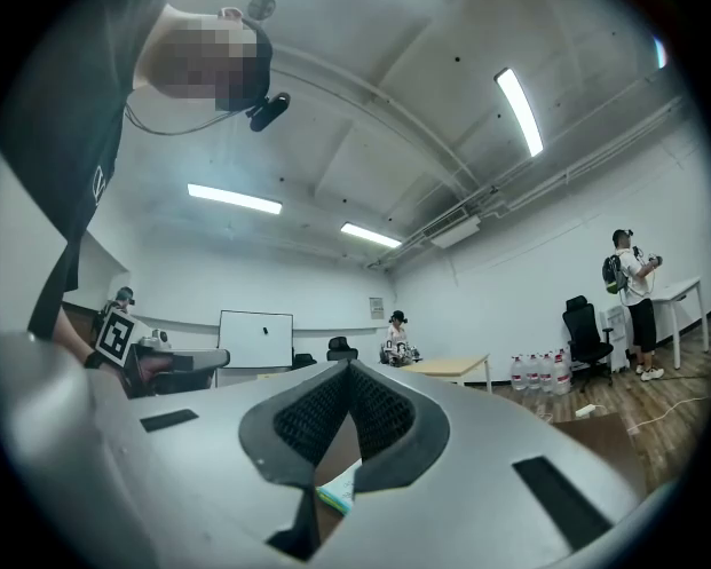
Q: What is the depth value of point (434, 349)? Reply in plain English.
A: Relative to the camera, point (434, 349) sits at a depth of 11.8 feet.
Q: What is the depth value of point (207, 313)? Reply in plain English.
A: Relative to the camera, point (207, 313) sits at a depth of 7.8 feet.
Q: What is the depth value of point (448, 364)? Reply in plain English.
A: Relative to the camera, point (448, 364) sits at a depth of 6.3 feet.
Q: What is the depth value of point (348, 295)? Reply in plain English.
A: Relative to the camera, point (348, 295) sits at a depth of 13.2 feet.
